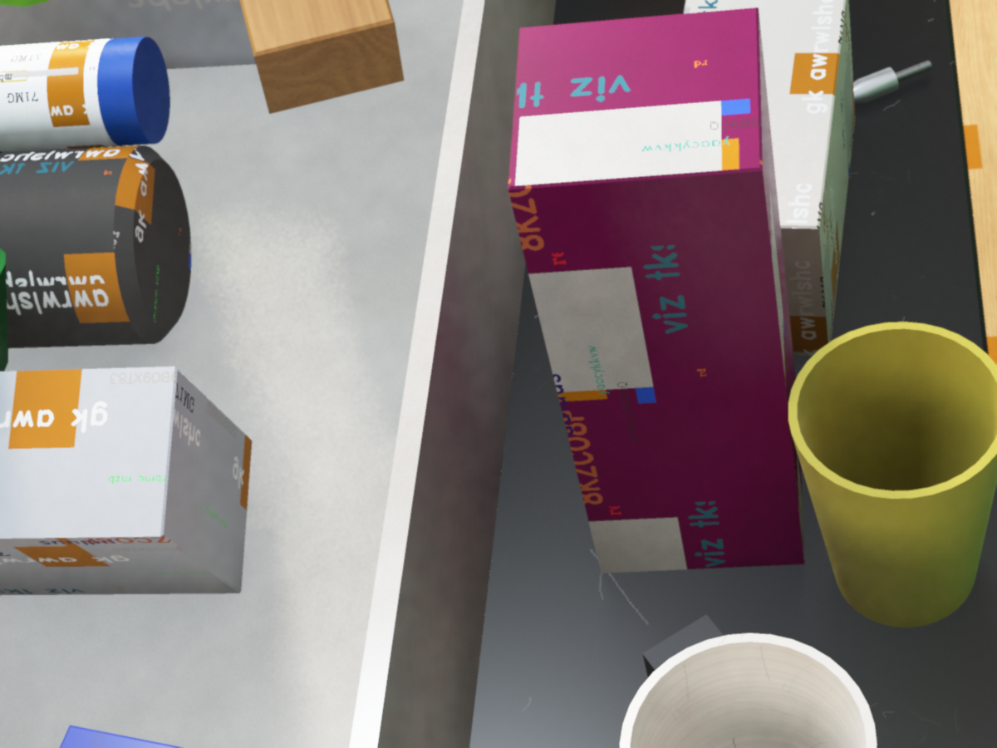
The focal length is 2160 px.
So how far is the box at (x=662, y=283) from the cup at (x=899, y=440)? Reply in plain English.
The straight-line distance between the box at (x=662, y=283) and the cup at (x=899, y=440) is 0.146 m.
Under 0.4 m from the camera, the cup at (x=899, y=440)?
no
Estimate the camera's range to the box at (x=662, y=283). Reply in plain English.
The camera sees the box at (x=662, y=283) at a depth of 0.681 m.
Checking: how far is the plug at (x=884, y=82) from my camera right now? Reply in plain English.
The camera is separated from the plug at (x=884, y=82) by 0.936 m.
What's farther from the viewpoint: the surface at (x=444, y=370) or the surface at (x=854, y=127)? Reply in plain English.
For the surface at (x=444, y=370) versus the surface at (x=854, y=127), the deeper object is the surface at (x=854, y=127).
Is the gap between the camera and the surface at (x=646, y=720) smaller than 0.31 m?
no
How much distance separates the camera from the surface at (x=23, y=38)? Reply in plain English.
From where the picture was taken, the surface at (x=23, y=38) is about 1.016 m away.
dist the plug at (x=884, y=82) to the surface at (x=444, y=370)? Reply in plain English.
The vector from the plug at (x=884, y=82) to the surface at (x=444, y=370) has a length of 0.286 m.
